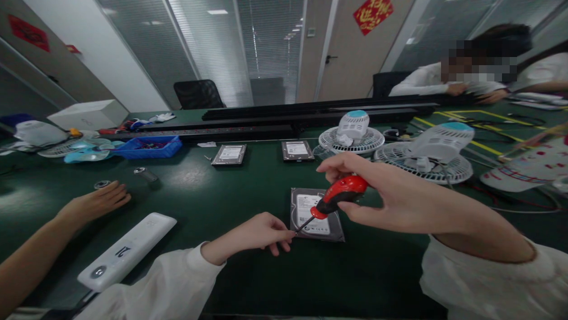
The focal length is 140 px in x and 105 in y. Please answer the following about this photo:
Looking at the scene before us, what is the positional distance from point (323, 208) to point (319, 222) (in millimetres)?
122

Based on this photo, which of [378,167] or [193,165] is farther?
[193,165]

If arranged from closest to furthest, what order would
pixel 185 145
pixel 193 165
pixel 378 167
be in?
pixel 378 167, pixel 193 165, pixel 185 145

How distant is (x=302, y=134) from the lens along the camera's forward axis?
704 millimetres

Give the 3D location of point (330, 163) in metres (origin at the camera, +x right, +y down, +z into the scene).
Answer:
(0.051, 0.005, 0.166)

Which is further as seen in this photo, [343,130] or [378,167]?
[343,130]

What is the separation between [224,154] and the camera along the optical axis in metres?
0.496

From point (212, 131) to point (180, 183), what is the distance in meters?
0.330

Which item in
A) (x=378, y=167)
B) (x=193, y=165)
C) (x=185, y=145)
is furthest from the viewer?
(x=185, y=145)

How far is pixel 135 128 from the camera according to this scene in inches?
27.09

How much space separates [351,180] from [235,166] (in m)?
0.386

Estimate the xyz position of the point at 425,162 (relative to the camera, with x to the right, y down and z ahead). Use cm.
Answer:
(32.6, 0.9, 37.2)

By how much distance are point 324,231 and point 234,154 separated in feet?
1.285

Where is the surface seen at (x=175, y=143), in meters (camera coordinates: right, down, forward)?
(-0.441, -0.089, 0.541)

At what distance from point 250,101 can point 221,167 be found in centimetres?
267.4

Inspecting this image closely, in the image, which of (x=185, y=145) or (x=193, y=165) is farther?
(x=185, y=145)

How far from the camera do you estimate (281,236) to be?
0.807ft

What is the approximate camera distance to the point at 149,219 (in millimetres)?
264

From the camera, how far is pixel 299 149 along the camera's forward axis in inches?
20.79

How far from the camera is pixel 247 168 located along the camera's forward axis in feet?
1.514

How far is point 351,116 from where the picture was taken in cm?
49.1

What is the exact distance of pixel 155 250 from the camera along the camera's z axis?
0.241m

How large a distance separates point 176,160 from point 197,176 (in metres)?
0.162
